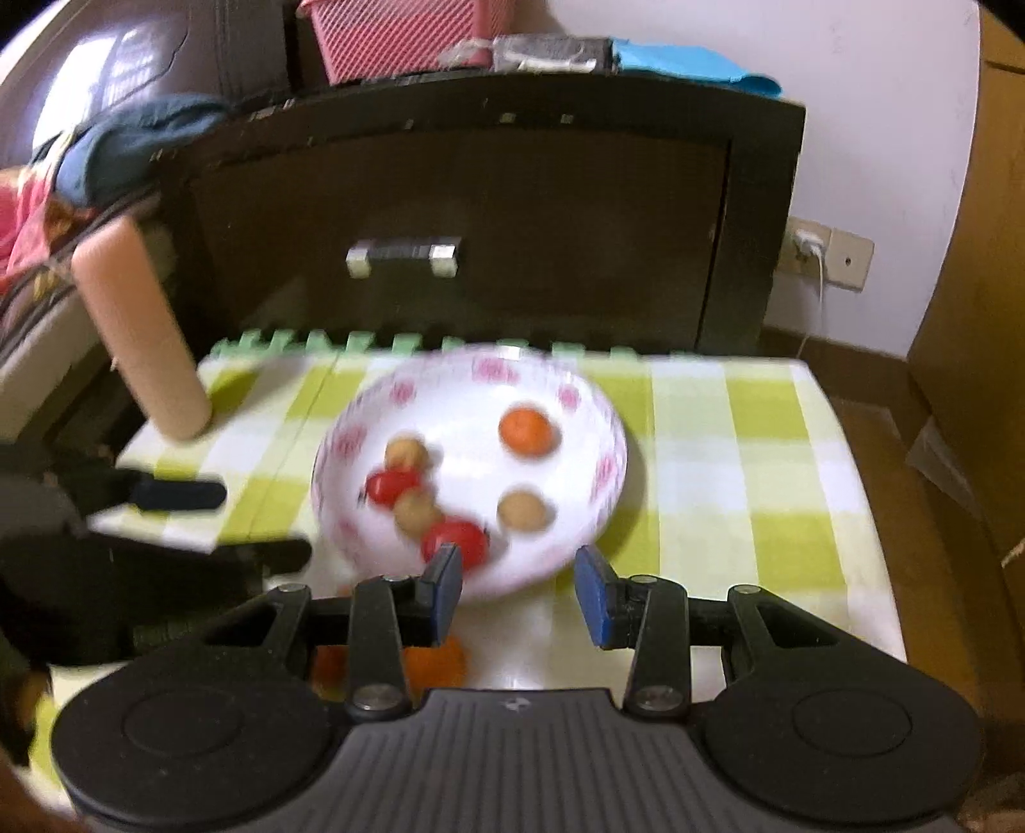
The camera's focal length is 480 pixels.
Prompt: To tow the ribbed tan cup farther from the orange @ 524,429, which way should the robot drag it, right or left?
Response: Left

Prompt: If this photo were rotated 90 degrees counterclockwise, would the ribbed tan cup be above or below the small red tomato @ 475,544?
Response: Below

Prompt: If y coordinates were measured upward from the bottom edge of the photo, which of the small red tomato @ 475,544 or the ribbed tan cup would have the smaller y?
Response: The small red tomato

